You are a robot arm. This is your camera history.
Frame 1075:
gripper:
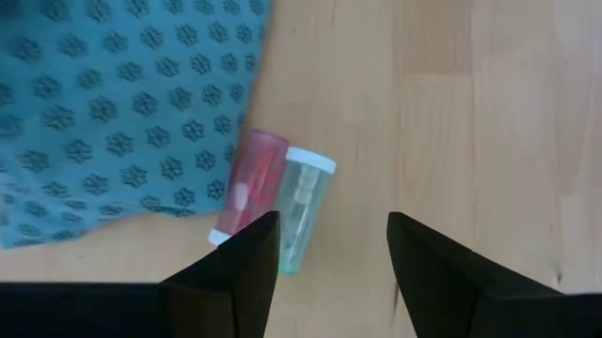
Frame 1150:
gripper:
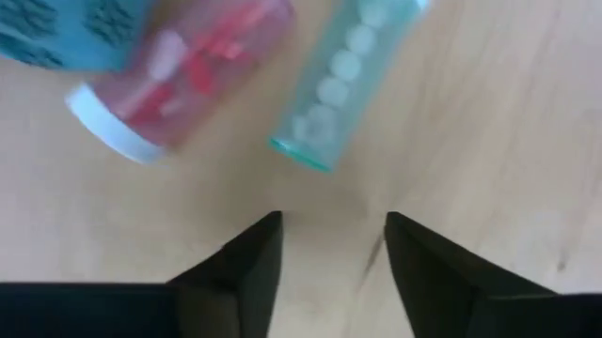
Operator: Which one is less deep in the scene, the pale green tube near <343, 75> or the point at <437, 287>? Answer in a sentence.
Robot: The point at <437, 287> is closer to the camera.
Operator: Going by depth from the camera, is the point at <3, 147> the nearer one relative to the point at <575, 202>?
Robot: yes
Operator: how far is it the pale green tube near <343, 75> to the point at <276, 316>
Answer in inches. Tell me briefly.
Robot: ~3.7 inches
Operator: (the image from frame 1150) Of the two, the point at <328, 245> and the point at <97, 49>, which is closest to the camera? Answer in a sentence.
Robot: The point at <97, 49> is closer to the camera.
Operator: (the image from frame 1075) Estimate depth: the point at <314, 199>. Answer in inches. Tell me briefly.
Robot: Maybe 6.6 inches.
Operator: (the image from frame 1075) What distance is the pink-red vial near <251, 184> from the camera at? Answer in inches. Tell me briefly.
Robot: Maybe 6.2 inches.
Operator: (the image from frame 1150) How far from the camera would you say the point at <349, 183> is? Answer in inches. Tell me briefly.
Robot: Depth: 4.7 inches.
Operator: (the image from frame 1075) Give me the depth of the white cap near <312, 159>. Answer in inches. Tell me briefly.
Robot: Depth: 6.6 inches.
